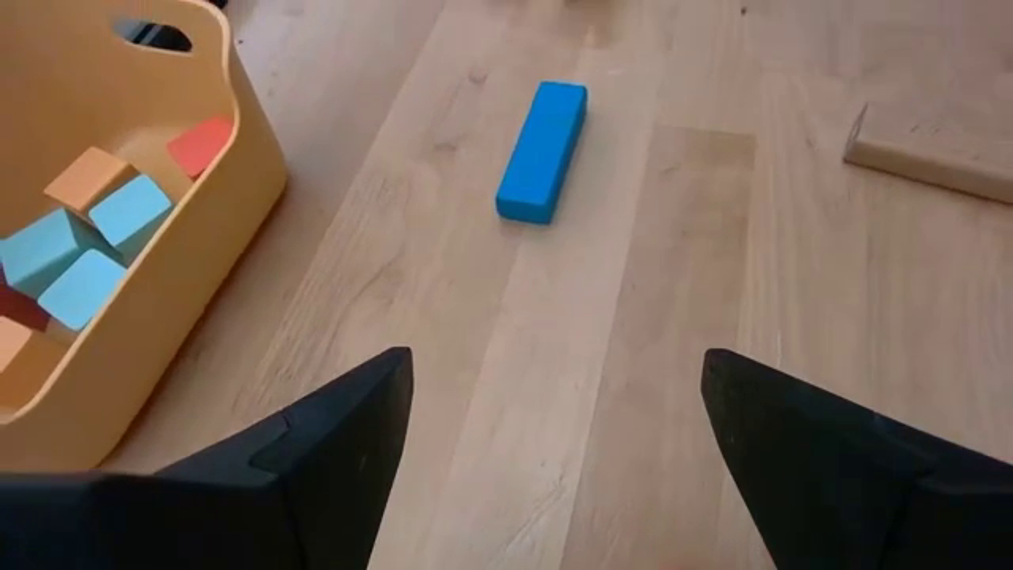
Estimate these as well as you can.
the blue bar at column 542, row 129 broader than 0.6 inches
yep
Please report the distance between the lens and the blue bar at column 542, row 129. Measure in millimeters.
Approximately 241 millimeters.
